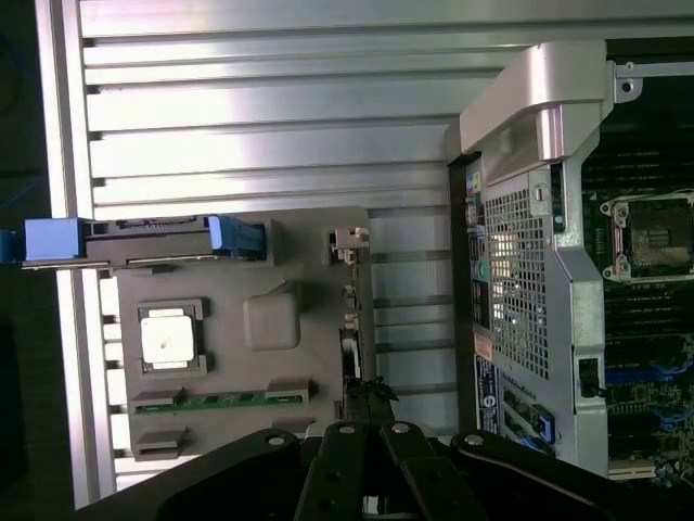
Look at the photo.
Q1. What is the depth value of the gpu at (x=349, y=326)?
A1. 0.308 m.

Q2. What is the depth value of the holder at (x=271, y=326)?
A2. 0.231 m.

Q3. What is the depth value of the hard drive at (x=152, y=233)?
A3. 0.219 m.

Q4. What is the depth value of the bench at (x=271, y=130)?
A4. 0.373 m.

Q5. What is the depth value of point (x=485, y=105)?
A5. 0.270 m.

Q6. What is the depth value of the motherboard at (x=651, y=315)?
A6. 0.366 m.

